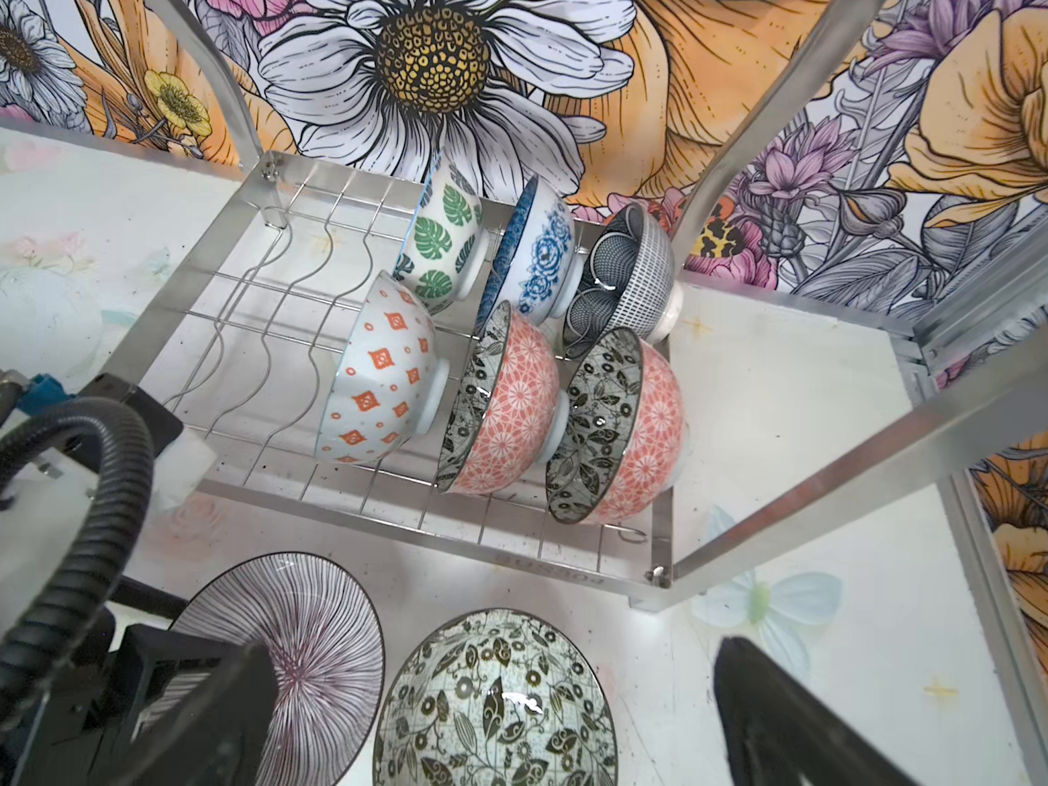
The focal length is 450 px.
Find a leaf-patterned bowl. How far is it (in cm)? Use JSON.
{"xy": [477, 719], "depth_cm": 24.9}
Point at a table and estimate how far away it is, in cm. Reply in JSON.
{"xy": [805, 399], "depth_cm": 41.2}
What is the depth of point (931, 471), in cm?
13.2
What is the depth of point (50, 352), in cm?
36.2
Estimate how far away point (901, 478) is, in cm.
13.7
